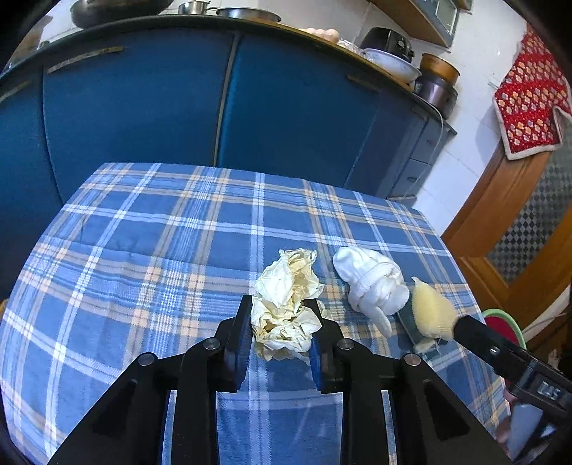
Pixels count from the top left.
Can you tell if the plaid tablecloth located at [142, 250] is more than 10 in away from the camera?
nope
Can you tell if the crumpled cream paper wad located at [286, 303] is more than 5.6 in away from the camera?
nope
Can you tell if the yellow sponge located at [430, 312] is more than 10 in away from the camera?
nope
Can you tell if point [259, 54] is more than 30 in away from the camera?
nope
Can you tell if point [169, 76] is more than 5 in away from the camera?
yep
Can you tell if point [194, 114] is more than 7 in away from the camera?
yep
